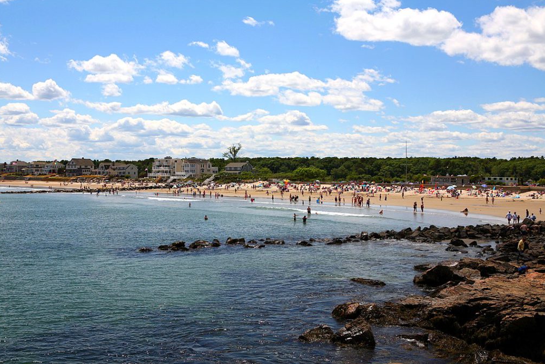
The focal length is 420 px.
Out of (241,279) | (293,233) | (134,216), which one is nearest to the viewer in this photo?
(241,279)

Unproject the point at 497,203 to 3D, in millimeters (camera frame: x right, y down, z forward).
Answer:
(37631, 3588, 70446)

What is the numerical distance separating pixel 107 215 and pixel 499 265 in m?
51.1

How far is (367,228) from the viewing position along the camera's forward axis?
45414mm

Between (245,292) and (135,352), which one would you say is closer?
(135,352)

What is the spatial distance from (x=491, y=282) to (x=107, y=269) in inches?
818

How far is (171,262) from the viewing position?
2776 cm

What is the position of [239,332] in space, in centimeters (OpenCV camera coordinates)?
(-122, 556, 1549)

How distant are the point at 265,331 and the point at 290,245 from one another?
19.1m

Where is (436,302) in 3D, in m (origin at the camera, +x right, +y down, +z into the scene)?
(6.30, 4.64, 16.17)

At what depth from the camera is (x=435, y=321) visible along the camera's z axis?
1536 cm

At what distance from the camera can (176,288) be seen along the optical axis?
70.2 ft

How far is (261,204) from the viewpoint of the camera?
78.6 meters

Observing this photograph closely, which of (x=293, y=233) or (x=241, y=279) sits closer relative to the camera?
(x=241, y=279)

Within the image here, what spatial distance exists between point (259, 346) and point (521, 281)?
10791 millimetres

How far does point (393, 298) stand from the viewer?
18.8 m

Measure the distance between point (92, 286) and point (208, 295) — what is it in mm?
6438

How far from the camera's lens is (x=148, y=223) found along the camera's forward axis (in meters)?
49.6

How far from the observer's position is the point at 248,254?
3069cm

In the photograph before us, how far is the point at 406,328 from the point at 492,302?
317 centimetres

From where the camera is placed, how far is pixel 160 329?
623 inches

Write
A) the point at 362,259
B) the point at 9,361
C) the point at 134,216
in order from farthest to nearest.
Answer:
the point at 134,216
the point at 362,259
the point at 9,361

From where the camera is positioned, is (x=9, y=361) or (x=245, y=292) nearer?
(x=9, y=361)
